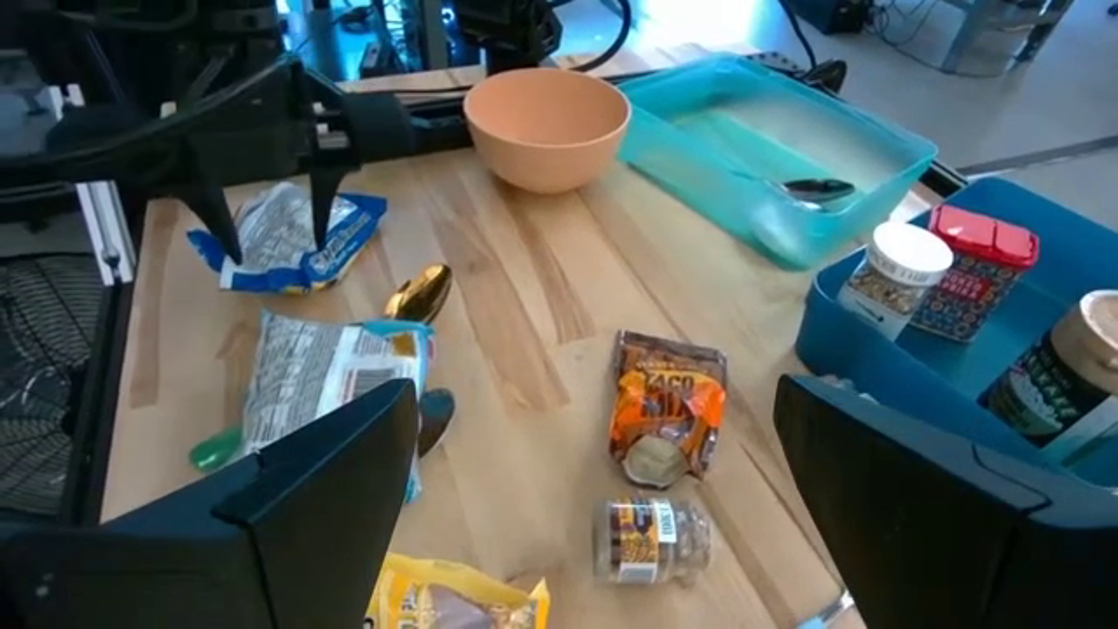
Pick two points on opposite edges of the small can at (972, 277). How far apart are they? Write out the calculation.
True size ≈ 9.2 cm
Edges: (954, 340), (990, 217)
Apparent size = √((990 − 954)² + (340 − 217)²) = 128 px
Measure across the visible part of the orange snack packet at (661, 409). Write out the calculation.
True size ≈ 6.6 cm
Edges: (614, 406), (722, 415)
Apparent size = √((722 − 614)² + (415 − 406)²) = 108 px
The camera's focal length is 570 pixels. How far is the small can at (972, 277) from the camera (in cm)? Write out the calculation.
Depth = focal length × true size ÷ apparent size = 570 × 9.2 ÷ 128 = 41.0 cm
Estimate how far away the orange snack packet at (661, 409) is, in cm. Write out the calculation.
Depth = focal length × true size ÷ apparent size = 570 × 6.6 ÷ 108 = 34.8 cm
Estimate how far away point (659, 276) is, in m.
0.47
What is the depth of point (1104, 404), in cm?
29.0
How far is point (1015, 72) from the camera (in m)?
2.96
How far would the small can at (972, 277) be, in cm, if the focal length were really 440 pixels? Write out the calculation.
Depth = focal length × true size ÷ apparent size = 440 × 9.2 ÷ 128 = 31.6 cm
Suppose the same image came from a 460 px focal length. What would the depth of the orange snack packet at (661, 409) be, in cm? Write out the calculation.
Depth = focal length × true size ÷ apparent size = 460 × 6.6 ÷ 108 = 28.1 cm
